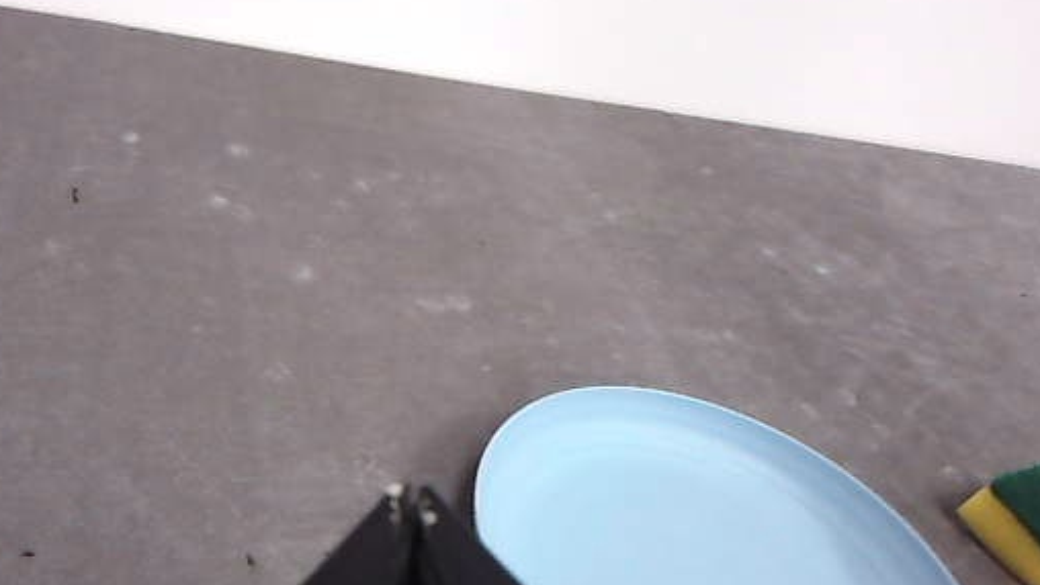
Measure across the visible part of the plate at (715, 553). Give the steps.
True span ~ 19.6 cm
Edge pixels: (477, 517), (954, 581)
Apparent span = sqrt((954 - 477)**2 + (581 - 517)**2) = 481 px
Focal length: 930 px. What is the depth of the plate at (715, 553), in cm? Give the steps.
Depth = focal length * true span / apparent span = 930 * 19.6 / 481 = 37.9 cm
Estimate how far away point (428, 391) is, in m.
0.438
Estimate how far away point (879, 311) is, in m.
0.636
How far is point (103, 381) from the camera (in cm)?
38.7
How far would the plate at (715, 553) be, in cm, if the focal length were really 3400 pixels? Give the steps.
Depth = focal length * true span / apparent span = 3400 * 19.6 / 481 = 138.5 cm
